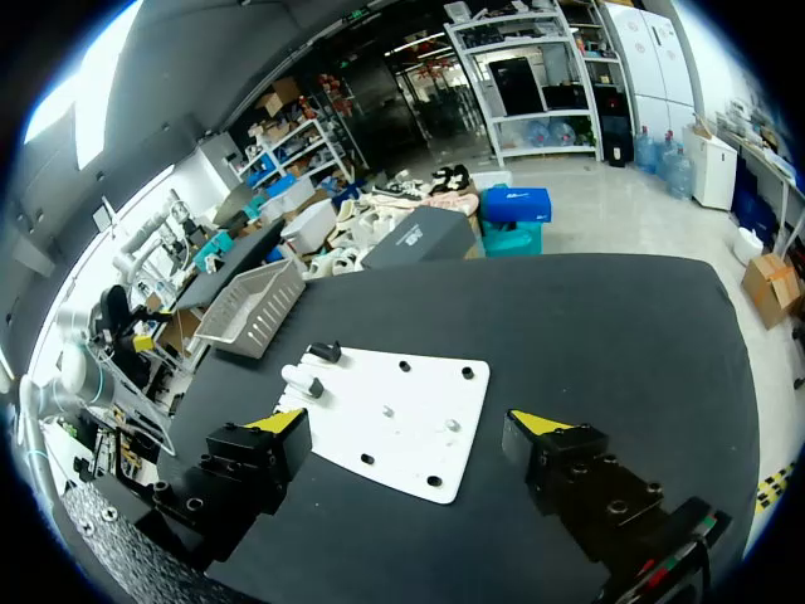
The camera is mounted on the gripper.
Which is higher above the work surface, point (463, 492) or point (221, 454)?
point (221, 454)
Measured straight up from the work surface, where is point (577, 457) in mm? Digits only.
170
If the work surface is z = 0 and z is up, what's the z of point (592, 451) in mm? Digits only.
167
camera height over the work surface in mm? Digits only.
265
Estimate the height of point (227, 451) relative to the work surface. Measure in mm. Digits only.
218
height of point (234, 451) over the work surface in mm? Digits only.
217
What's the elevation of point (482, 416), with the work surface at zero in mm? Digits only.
0
